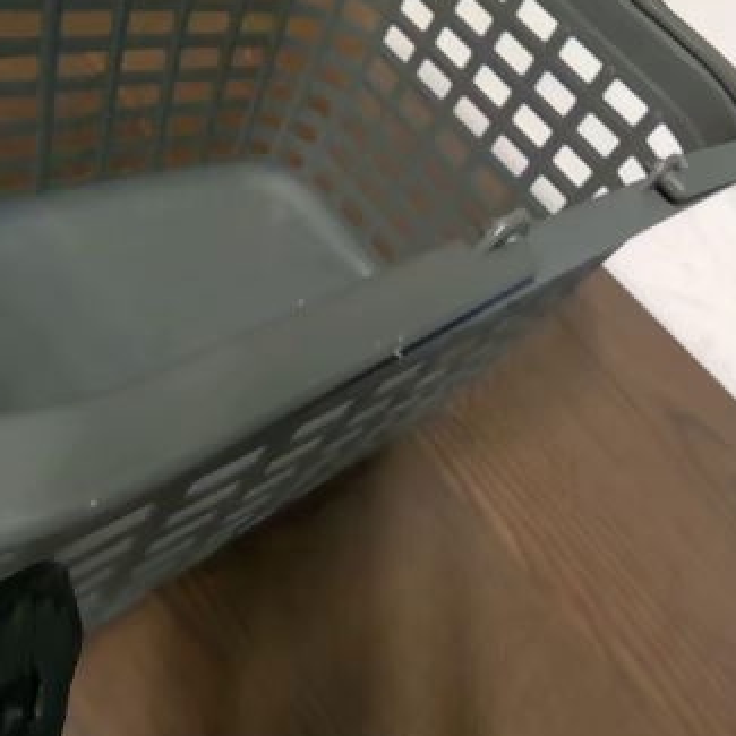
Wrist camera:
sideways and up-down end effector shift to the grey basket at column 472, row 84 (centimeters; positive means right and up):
1.8, 2.0
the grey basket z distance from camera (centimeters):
43.0
